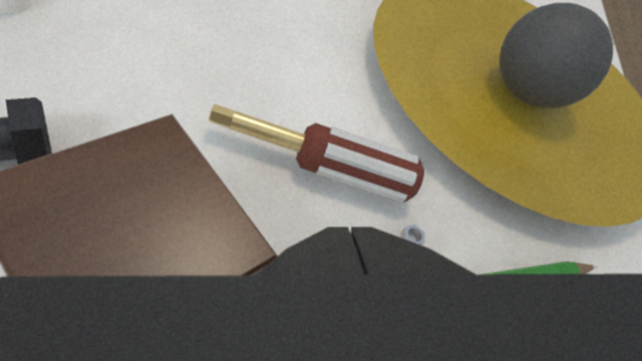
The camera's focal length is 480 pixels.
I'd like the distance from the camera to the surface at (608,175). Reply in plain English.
It's 27.8 cm away.

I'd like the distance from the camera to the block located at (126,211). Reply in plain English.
It's 12.4 cm away.

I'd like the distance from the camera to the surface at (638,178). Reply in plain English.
It's 28.2 cm away.

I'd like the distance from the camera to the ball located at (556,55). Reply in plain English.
It's 25.9 cm away.

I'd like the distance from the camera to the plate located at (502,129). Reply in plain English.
It's 28.1 cm away.

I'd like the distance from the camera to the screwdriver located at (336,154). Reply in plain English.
It's 20.7 cm away.

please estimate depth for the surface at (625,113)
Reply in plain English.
Roughly 32.2 cm.

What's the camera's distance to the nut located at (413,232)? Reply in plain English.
Depth: 22.0 cm.

